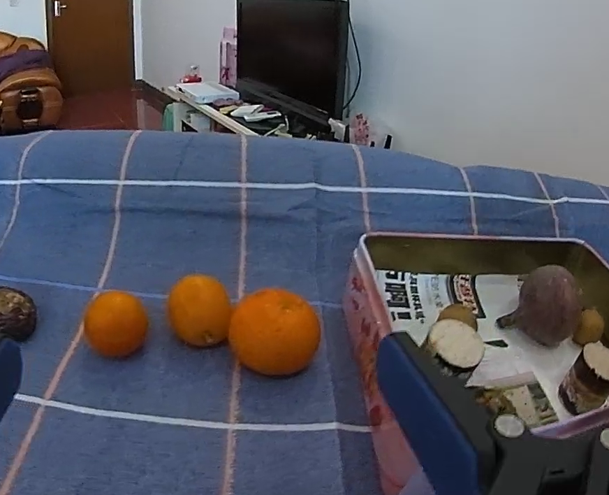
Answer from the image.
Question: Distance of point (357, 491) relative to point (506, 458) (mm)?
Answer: about 118 mm

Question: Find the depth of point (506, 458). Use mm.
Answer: about 65 mm

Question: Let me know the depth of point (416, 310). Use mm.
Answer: about 269 mm

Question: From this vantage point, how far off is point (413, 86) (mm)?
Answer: about 1373 mm

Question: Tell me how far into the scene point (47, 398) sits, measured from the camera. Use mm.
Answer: about 170 mm

